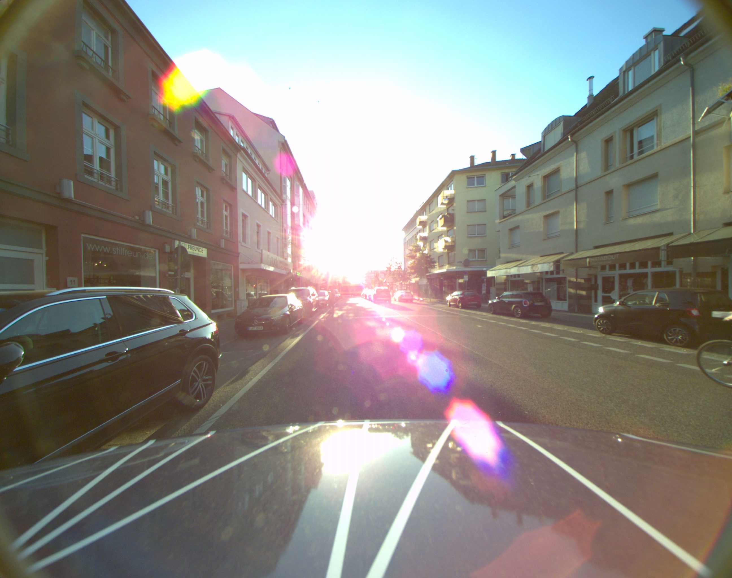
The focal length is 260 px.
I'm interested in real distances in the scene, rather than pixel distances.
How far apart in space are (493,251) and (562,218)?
15.9 meters

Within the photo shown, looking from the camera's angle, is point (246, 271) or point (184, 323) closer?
point (184, 323)

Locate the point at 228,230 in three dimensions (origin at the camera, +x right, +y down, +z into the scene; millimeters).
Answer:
(-7723, -3409, 14315)

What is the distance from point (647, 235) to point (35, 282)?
20.9m

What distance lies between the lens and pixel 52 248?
5.80 m

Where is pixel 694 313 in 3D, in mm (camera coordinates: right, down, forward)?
(8318, 548, 6546)

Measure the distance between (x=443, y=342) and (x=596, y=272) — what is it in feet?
40.9

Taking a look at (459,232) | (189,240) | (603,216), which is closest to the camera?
(189,240)

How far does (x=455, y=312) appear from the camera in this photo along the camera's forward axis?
17.8 metres

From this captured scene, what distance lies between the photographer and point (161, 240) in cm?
908

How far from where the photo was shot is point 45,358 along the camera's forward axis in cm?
238

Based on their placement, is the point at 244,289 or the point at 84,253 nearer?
the point at 84,253

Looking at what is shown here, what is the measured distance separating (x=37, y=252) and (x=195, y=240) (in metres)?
5.41

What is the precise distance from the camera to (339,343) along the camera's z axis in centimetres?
792

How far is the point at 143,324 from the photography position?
2885 mm

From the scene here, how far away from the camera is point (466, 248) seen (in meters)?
32.3

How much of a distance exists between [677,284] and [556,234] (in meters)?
7.21

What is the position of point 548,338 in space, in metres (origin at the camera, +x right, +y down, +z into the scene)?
(5.93, 1.54, 8.42)

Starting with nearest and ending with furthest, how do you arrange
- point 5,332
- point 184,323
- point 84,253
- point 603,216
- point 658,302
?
1. point 5,332
2. point 184,323
3. point 84,253
4. point 658,302
5. point 603,216

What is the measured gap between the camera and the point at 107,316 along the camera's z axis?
2.51 m

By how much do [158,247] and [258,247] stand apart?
10275 mm

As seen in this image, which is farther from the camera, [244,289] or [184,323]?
[244,289]

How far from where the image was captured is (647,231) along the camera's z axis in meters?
11.5
